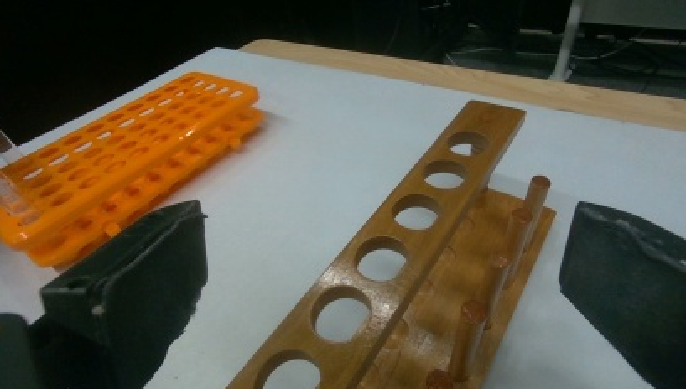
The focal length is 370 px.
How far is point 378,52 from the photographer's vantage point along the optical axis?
1593 millimetres

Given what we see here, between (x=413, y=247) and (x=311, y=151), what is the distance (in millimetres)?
227

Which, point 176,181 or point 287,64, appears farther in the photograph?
point 287,64

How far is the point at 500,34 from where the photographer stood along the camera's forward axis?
1635 mm

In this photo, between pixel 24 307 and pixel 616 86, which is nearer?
pixel 24 307

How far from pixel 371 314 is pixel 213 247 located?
18.9 centimetres

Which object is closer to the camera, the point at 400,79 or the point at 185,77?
the point at 185,77

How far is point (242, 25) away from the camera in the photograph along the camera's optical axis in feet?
4.748

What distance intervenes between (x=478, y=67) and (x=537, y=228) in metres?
1.739

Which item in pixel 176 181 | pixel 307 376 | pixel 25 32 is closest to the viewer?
pixel 307 376

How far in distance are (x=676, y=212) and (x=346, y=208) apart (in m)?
0.233

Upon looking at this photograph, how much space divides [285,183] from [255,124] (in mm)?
95

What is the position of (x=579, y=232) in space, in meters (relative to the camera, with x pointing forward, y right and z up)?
(0.078, 0.051, -0.008)

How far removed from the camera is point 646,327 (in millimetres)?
67

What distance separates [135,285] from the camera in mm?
62

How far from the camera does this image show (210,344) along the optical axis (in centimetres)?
22.7

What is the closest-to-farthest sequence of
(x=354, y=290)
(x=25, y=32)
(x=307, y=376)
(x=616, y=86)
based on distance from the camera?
(x=354, y=290) < (x=307, y=376) < (x=25, y=32) < (x=616, y=86)

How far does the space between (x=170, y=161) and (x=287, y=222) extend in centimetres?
13.6

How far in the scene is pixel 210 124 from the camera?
34.5 cm

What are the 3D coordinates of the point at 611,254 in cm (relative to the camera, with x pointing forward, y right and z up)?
(7.2, 5.3, -1.2)

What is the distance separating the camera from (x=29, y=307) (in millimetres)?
269

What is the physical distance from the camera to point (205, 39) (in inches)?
51.83

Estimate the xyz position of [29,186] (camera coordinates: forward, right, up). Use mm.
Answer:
(300, -259, 6)
